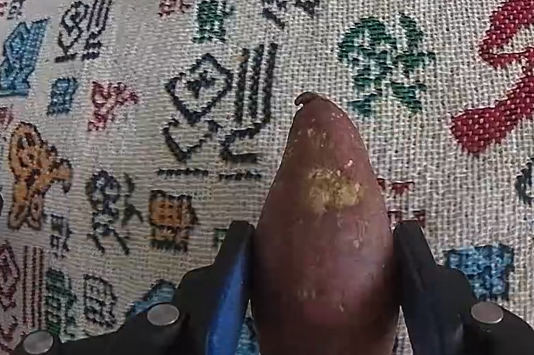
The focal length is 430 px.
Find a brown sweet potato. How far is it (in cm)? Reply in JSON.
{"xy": [324, 277], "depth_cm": 9.1}
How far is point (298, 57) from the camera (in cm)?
16.4
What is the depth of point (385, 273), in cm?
9.7
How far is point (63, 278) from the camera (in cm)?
16.1
